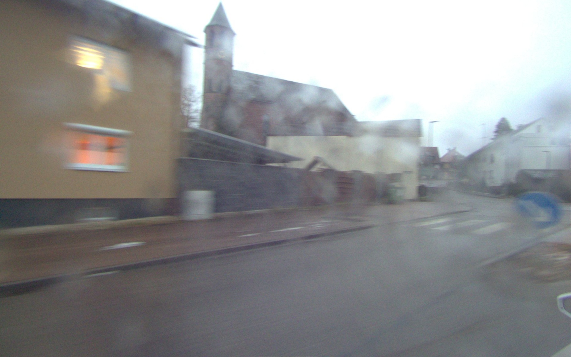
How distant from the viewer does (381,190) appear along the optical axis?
19.2 meters

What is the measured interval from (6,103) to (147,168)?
3.78 m

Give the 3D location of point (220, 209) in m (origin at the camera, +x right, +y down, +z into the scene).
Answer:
(-2.56, 1.04, 11.10)

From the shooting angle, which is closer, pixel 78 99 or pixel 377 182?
pixel 78 99

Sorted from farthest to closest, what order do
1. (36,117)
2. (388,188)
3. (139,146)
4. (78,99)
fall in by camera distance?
(388,188), (139,146), (78,99), (36,117)

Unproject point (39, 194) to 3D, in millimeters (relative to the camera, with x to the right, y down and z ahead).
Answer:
(-6761, 359, 7990)

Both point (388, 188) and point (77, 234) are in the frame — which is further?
point (388, 188)

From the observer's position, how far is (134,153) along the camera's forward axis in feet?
31.6

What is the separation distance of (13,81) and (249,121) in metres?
61.2

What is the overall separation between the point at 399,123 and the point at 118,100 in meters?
23.3

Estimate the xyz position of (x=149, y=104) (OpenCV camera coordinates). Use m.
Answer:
(-4.68, -2.48, 9.93)

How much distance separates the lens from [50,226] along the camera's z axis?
25.7ft

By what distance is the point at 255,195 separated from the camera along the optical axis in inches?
479

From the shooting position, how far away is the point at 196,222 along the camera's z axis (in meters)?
9.12

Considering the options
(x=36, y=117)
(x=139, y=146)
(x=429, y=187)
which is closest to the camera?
(x=36, y=117)

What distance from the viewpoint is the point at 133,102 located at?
9.56m

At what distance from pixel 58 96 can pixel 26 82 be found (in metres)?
0.71

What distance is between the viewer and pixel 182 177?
10.1m

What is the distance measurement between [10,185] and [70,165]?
138cm

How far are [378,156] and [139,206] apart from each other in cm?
2042

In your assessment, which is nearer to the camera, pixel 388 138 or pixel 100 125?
pixel 100 125

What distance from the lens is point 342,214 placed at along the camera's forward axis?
11430 millimetres

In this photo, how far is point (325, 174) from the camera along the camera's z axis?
601 inches
